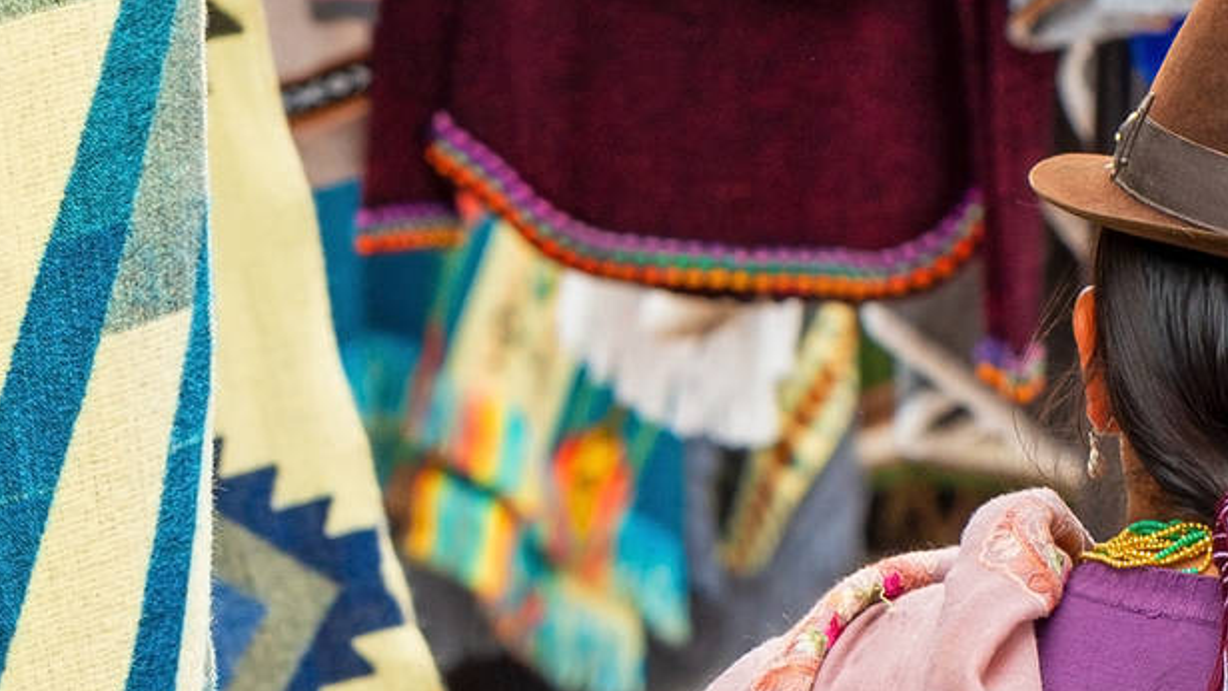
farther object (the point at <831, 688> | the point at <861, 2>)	point at <861, 2>
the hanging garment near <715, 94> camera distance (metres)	2.91
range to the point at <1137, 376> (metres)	1.82
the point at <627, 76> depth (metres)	2.90
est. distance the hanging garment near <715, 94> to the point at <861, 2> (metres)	0.12
